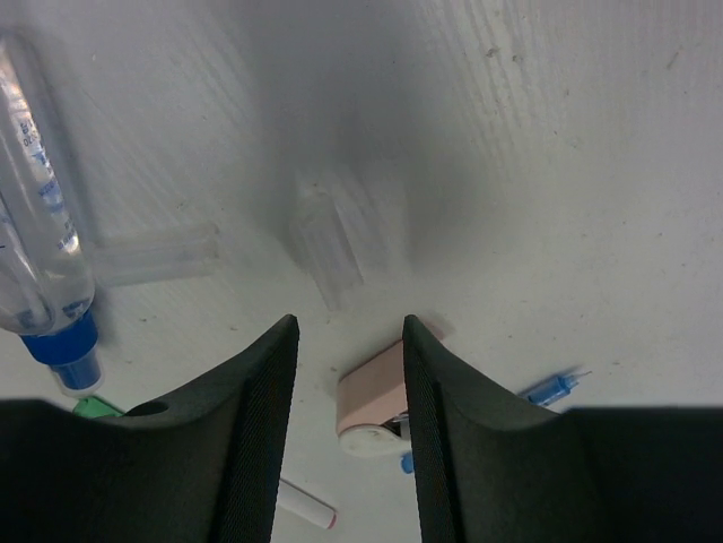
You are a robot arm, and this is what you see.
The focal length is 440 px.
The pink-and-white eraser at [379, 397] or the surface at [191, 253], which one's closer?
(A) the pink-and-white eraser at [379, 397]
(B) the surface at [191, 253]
B
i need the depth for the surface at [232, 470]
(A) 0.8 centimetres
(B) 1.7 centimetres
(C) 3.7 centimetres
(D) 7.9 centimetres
D
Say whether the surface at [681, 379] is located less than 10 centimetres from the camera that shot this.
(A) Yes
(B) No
B
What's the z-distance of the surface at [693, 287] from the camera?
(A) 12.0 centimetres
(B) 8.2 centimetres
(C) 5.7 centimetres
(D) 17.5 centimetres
D
